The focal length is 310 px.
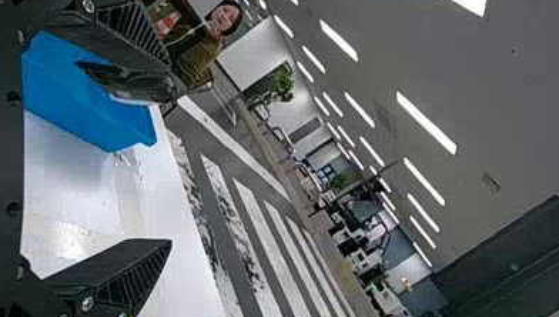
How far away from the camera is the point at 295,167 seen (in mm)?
8233

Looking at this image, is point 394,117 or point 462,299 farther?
point 394,117

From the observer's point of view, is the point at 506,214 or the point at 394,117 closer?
the point at 506,214

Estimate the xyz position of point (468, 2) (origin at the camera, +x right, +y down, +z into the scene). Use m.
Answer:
(1.429, -1.183, 2.283)

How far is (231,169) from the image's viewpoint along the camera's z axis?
434.0 centimetres

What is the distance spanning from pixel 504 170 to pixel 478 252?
258.5cm

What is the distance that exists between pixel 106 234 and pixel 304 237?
5.788 m

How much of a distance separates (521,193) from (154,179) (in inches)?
160.40

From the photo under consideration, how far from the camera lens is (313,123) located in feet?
27.643

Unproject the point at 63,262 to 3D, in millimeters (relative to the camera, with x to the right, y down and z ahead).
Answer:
(-233, 112, 336)

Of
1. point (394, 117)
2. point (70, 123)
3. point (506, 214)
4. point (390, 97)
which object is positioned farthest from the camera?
point (394, 117)

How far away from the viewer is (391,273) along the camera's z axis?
9248 mm

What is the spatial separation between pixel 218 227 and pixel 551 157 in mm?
2946

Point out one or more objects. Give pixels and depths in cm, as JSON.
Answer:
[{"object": "ceiling", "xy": [532, 69], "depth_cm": 222.8}]

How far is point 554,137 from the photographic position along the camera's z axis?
2466 millimetres

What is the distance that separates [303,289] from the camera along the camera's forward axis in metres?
3.881

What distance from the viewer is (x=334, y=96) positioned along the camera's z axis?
751.1 cm

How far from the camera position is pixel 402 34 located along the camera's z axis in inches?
139.69
